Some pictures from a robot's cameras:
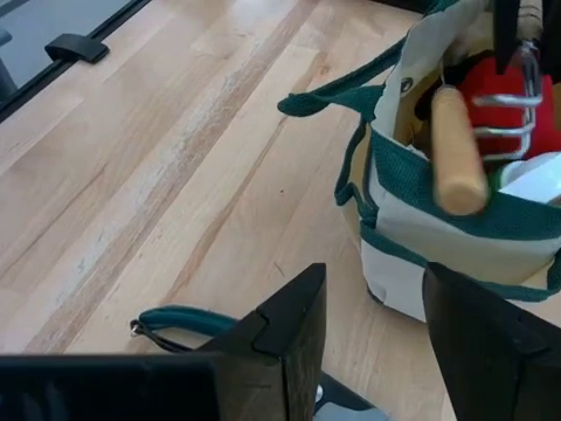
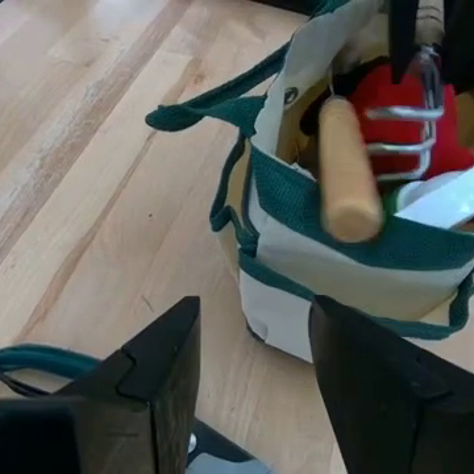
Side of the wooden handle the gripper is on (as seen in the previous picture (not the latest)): left
